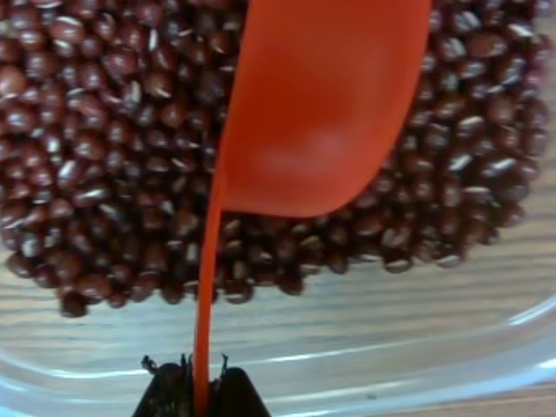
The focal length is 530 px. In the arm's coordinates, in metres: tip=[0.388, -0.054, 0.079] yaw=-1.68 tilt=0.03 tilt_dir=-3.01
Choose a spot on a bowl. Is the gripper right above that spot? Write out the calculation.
Bowl: at (432, 334)
Where the gripper would land: (214, 261)
Offset right in the picture ≈ 0.082 m
Offset up in the picture ≈ -0.058 m
Picture right, in the arm's axes = (cos(yaw), sin(yaw)) = (cos(-1.68), sin(-1.68)) = (-0.109, -0.994)
Picture up, in the arm's axes = (-sin(yaw), cos(yaw)) = (0.994, -0.109)
Move = offset right × picture right + offset up × picture up = 0.082 × (-0.109, -0.994) + (-0.058) × (0.994, -0.109) = (-0.067, -0.075) m
New position = tip + move = (0.388, -0.054) + (-0.067, -0.075) = (0.321, -0.129) m
Length of the move = √((-0.067)² + (-0.075)²) = 0.101 m
Lined up (within 0.02 m)? 0.101 ≥ 0.02, so no
